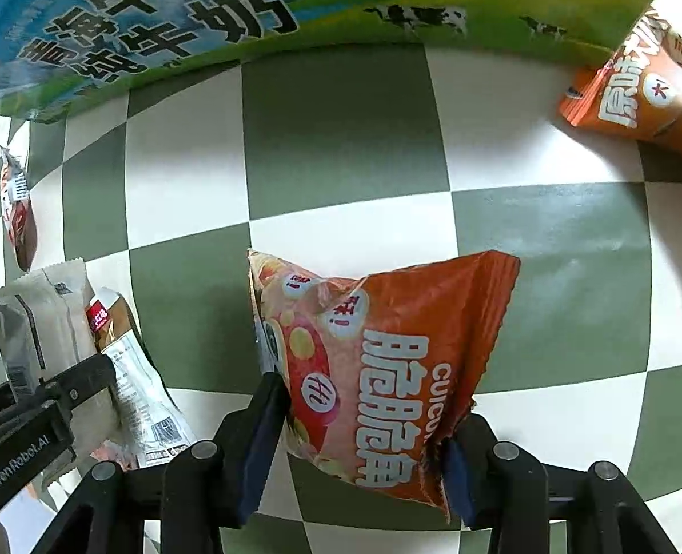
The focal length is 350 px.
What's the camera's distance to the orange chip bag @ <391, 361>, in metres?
0.073 m
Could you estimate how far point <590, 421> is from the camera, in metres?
0.103 m
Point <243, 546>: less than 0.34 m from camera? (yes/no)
yes
